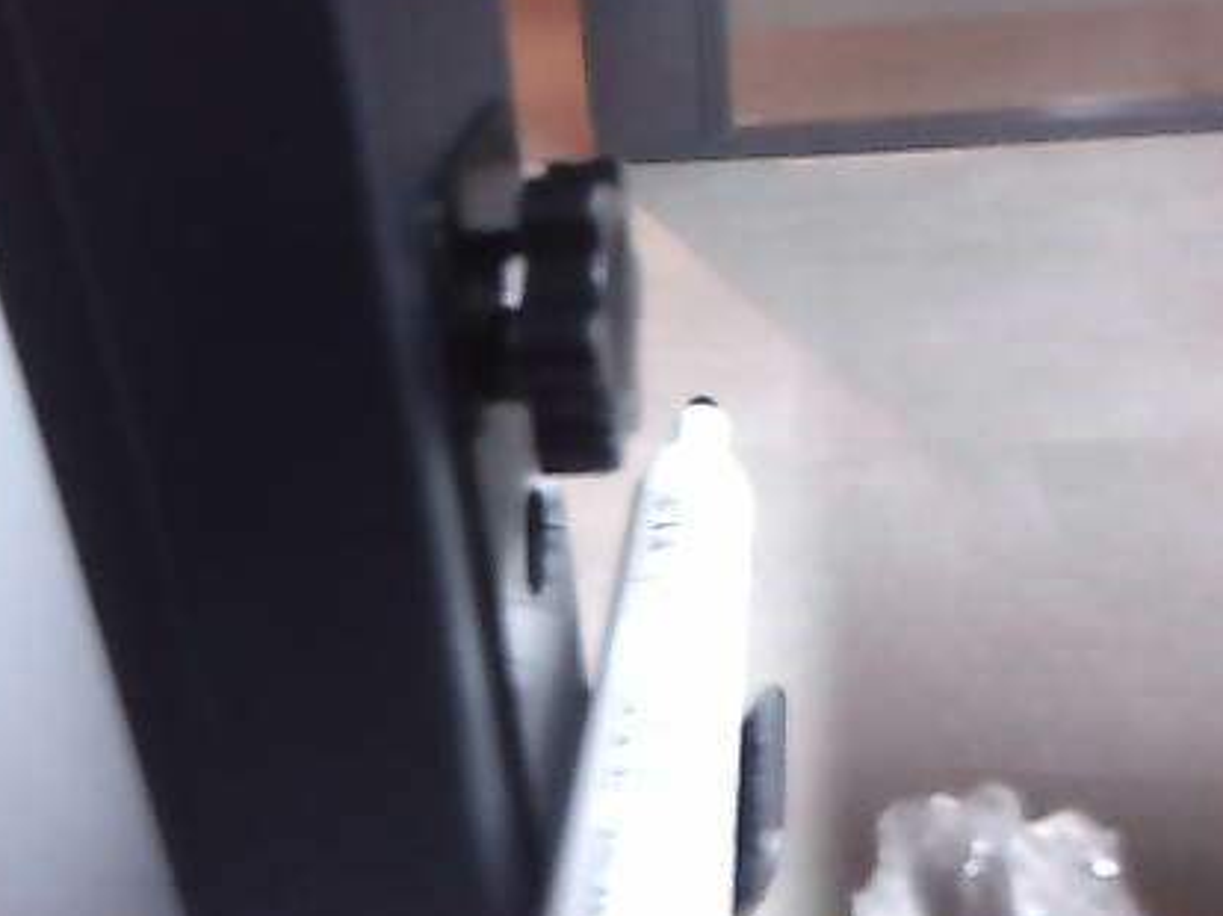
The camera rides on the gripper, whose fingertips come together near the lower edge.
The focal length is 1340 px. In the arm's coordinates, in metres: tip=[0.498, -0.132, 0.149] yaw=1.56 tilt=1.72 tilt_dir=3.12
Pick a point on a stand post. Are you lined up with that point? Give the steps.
Stand post: at (267, 421)
Where the gripper would land if lowered vertically: (420, 908)
Gap right in the picture ≈ -0.006 m
Gap up in the picture ≈ 0.007 m
Picture right, in the arm's axes = (cos(yaw), sin(yaw)) = (cos(1.56), sin(1.56)) = (0.011, 1.000)
Picture up, in the arm's axes = (-sin(yaw), cos(yaw)) = (-1.000, 0.011)
Move = gap right · picture right + gap up · picture up = -0.006 · (0.011, 1.000) + 0.007 · (-1.000, 0.011) = (-0.007, -0.006) m
New position = tip + move = (0.498, -0.132) + (-0.007, -0.006) = (0.491, -0.138) m
Length of the move = √((-0.007)² + (-0.006)²) = 0.009 m
Lined up (within 0.02 m)? 0.009 < 0.02, so yes
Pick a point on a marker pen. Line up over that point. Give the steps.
Marker pen: at (654, 746)
Where the gripper would land if lowered vertically: (420, 908)
Gap right in the picture ≈ 0.017 m
Gap up in the picture ≈ 0.023 m
Picture right, in the arm's axes = (cos(yaw), sin(yaw)) = (cos(1.56), sin(1.56)) = (0.011, 1.000)
Picture up, in the arm's axes = (-sin(yaw), cos(yaw)) = (-1.000, 0.011)
Move = gap right · picture right + gap up · picture up = 0.017 · (0.011, 1.000) + 0.023 · (-1.000, 0.011) = (-0.023, 0.017) m
New position = tip + move = (0.498, -0.132) + (-0.023, 0.017) = (0.475, -0.115) m
Length of the move = √((-0.023)² + 0.017²) = 0.029 m
Already lined up (within 0.02 m)? 0.029 ≥ 0.02, so no
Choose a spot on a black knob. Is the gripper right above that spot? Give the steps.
Black knob: at (547, 308)
Where the gripper would land if lowered vertically: (420, 908)
Gap right in the picture ≈ 0.013 m
Gap up in the picture ≈ 0.012 m
Picture right, in the arm's axes = (cos(yaw), sin(yaw)) = (cos(1.56), sin(1.56)) = (0.011, 1.000)
Picture up, in the arm's axes = (-sin(yaw), cos(yaw)) = (-1.000, 0.011)
Move = gap right · picture right + gap up · picture up = 0.013 · (0.011, 1.000) + 0.012 · (-1.000, 0.011) = (-0.012, 0.013) m
New position = tip + move = (0.498, -0.132) + (-0.012, 0.013) = (0.486, -0.119) m
Length of the move = √((-0.012)² + 0.013²) = 0.018 m
Lined up (within 0.02 m)? 0.018 < 0.02, so yes
